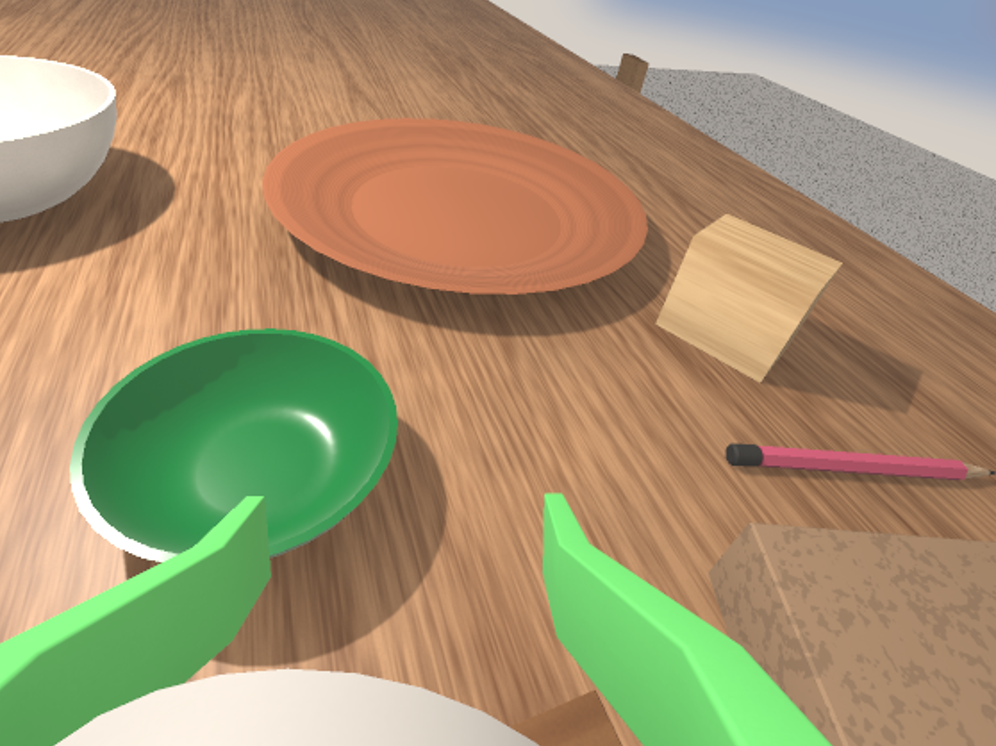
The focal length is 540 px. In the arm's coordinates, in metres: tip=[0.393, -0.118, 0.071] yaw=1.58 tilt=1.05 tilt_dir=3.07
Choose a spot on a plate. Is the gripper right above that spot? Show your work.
Plate: pixel (454, 206)
Where the gripper would land if it went straight down: (399, 609)
Offset right in the picture: about 0.011 m
Offset up in the picture: about 0.271 m
Picture right, in the arm's axes = (cos(yaw), sin(yaw)) = (cos(1.58), sin(1.58)) = (-0.009, 1.000)
Picture up, in the arm's axes = (-sin(yaw), cos(yaw)) = (-1.000, -0.009)
Move = offset right * picture right + offset up * picture up = 0.011 * (-0.009, 1.000) + 0.271 * (-1.000, -0.009) = (-0.271, 0.009) m
Target = tip + move = (0.393, -0.118) + (-0.271, 0.009) = (0.122, -0.109) m
Distance to move = sqrt((-0.271)^2 + 0.009^2) = 0.271 m
Lined up (within 0.02 m)? 0.271 >= 0.02, so no
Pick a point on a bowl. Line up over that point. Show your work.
Bowl: pixel (234, 441)
Where the gripper would land if it went straight down: (399, 609)
Offset right in the picture: about -0.067 m
Offset up in the picture: about 0.057 m
Picture right, in the arm's axes = (cos(yaw), sin(yaw)) = (cos(1.58), sin(1.58)) = (-0.009, 1.000)
Picture up, in the arm's axes = (-sin(yaw), cos(yaw)) = (-1.000, -0.009)
Move = offset right * picture right + offset up * picture up = -0.067 * (-0.009, 1.000) + 0.057 * (-1.000, -0.009) = (-0.056, -0.068) m
Target = tip + move = (0.393, -0.118) + (-0.056, -0.068) = (0.337, -0.186) m
Distance to move = sqrt((-0.056)^2 + (-0.068)^2) = 0.088 m
Already lined up (within 0.02 m)? 0.088 >= 0.02, so no
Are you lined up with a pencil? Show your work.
Pencil: pixel (850, 463)
Where the gripper would land if it went straight down: (399, 609)
Offset right in the picture: about 0.185 m
Offset up in the picture: about 0.065 m
Picture right, in the arm's axes = (cos(yaw), sin(yaw)) = (cos(1.58), sin(1.58)) = (-0.009, 1.000)
Picture up, in the arm's axes = (-sin(yaw), cos(yaw)) = (-1.000, -0.009)
Move = offset right * picture right + offset up * picture up = 0.185 * (-0.009, 1.000) + 0.065 * (-1.000, -0.009) = (-0.067, 0.184) m
Target = tip + move = (0.393, -0.118) + (-0.067, 0.184) = (0.326, 0.066) m
Distance to move = sqrt((-0.067)^2 + 0.184^2) = 0.196 m
Lined up (within 0.02 m)? 0.196 >= 0.02, so no
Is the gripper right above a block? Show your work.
Block: pixel (745, 293)
Where the gripper would land if it went straight down: (399, 609)
Offset right in the picture: about 0.152 m
Offset up in the picture: about 0.139 m
Picture right, in the arm's axes = (cos(yaw), sin(yaw)) = (cos(1.58), sin(1.58)) = (-0.009, 1.000)
Picture up, in the arm's axes = (-sin(yaw), cos(yaw)) = (-1.000, -0.009)
Move = offset right * picture right + offset up * picture up = 0.152 * (-0.009, 1.000) + 0.139 * (-1.000, -0.009) = (-0.140, 0.151) m
Target = tip + move = (0.393, -0.118) + (-0.140, 0.151) = (0.253, 0.033) m
Distance to move = sqrt((-0.140)^2 + 0.151^2) = 0.206 m
Lined up (within 0.02 m)? 0.206 >= 0.02, so no
